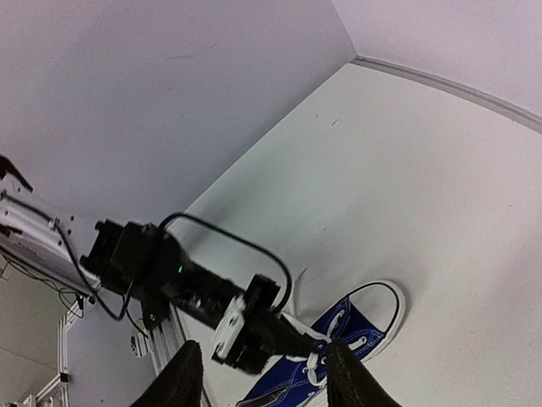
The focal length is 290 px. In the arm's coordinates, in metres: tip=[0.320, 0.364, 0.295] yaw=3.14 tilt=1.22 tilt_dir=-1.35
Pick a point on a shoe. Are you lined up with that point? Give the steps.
Shoe: at (366, 318)
Where the gripper would land if lowered straight down: (392, 379)
Error right in the picture ≈ -0.014 m
Error up in the picture ≈ 0.076 m
Picture right, in the arm's axes = (cos(yaw), sin(yaw)) = (cos(3.14), sin(3.14)) = (-1.000, 0.002)
Picture up, in the arm's axes = (-sin(yaw), cos(yaw)) = (-0.002, -1.000)
Move = error right · picture right + error up · picture up = -0.014 · (-1.000, 0.002) + 0.076 · (-0.002, -1.000) = (0.014, -0.076) m
New position = tip + move = (0.320, 0.364) + (0.014, -0.076) = (0.334, 0.288) m
Distance to move = √(0.014² + (-0.076)²) = 0.077 m
Lined up (within 0.02 m)? 0.077 ≥ 0.02, so no
